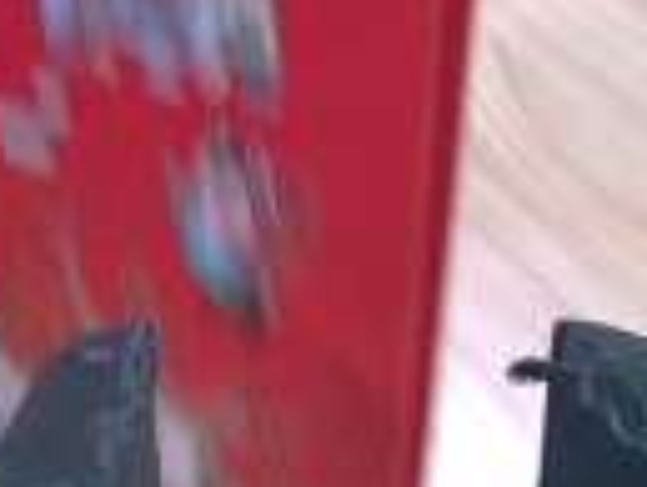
* **depth of the surface at (x=478, y=379):** 24 cm
* **the surface at (x=478, y=379) → the surface at (x=504, y=72) length:** 10 cm
* **the surface at (x=27, y=464) depth estimate:** 7 cm
* **more distant of the surface at (x=589, y=32) / the surface at (x=188, y=128):** The surface at (x=589, y=32)
* **lens-to-surface at (x=504, y=72) distance:** 31 cm
